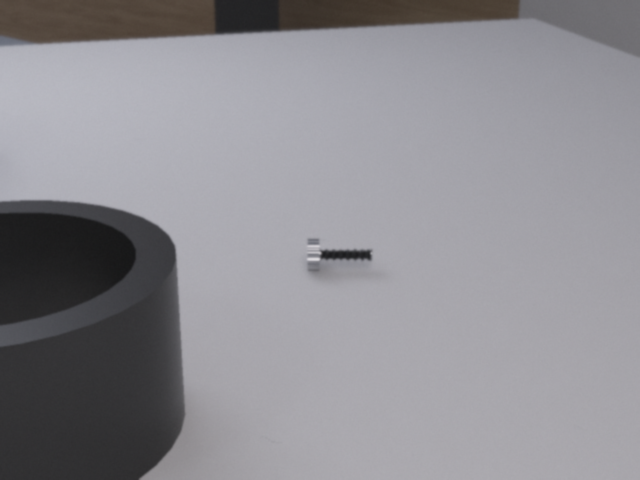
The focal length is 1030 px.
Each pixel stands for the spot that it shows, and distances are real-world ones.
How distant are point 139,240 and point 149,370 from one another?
0.043 metres

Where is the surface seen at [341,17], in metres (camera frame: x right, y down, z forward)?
(0.076, -0.787, 3.636)

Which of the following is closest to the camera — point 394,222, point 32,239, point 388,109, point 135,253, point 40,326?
point 40,326

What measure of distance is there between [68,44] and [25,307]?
49.3cm

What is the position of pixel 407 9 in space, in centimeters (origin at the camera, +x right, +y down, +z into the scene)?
(29.3, -77.1, 343.9)

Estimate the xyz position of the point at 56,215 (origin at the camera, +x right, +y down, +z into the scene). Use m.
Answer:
(-0.077, -0.007, 0.302)

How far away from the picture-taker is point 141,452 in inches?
10.21

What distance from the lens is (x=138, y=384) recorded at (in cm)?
25.3

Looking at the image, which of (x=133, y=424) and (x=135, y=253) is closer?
(x=133, y=424)

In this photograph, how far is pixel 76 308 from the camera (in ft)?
0.797

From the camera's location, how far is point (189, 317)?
34.6cm

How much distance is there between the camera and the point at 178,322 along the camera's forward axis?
27.5cm

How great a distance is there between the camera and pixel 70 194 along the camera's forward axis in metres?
0.460

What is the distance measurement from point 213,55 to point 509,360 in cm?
46.7

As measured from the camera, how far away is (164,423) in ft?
0.877

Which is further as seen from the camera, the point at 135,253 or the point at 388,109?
the point at 388,109

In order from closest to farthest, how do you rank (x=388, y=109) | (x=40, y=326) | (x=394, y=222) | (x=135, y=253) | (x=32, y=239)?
(x=40, y=326) → (x=135, y=253) → (x=32, y=239) → (x=394, y=222) → (x=388, y=109)

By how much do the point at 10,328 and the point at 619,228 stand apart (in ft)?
0.891

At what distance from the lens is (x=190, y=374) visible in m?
0.310

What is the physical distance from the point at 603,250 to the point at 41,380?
0.799 ft

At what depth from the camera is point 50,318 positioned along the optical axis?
238 millimetres

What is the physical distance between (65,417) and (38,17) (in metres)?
4.901

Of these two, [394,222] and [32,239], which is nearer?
[32,239]
